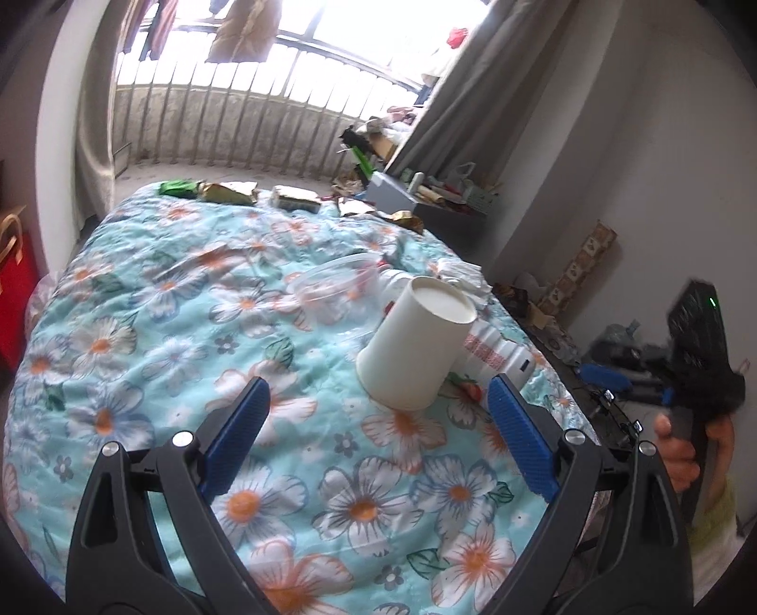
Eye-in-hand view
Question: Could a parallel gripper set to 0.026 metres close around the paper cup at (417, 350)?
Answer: No.

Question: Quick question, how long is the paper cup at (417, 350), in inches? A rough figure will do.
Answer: 4 inches.

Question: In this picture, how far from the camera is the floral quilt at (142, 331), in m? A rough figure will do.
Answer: 0.16 metres.

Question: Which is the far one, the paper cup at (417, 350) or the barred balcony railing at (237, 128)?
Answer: The barred balcony railing.

